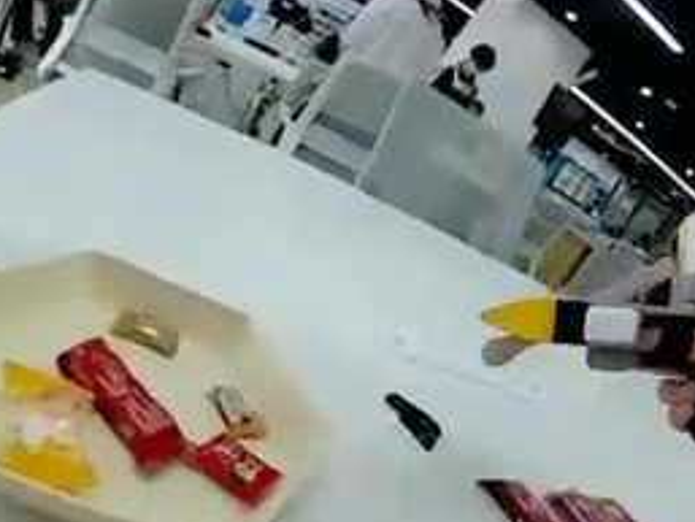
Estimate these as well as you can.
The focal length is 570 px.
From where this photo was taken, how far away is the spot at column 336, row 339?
Roughly 19 inches from the viewpoint.
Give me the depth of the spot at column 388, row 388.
It's roughly 18 inches from the lens.
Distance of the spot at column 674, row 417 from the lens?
Around 12 inches.
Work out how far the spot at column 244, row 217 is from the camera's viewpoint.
26 inches, roughly.
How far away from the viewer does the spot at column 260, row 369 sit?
14 inches or so.
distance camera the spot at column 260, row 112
It's roughly 108 inches from the lens.
